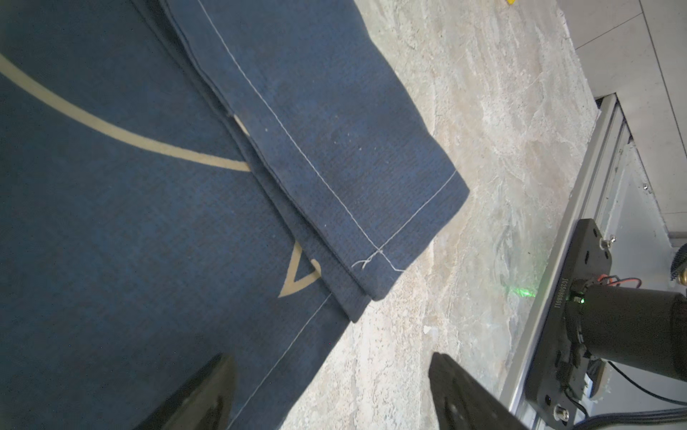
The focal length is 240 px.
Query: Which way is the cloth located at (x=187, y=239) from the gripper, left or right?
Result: left
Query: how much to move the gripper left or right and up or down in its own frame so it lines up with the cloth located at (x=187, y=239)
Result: 0.061 m left and 0.037 m up
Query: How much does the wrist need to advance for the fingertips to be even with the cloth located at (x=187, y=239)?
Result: 0.020 m
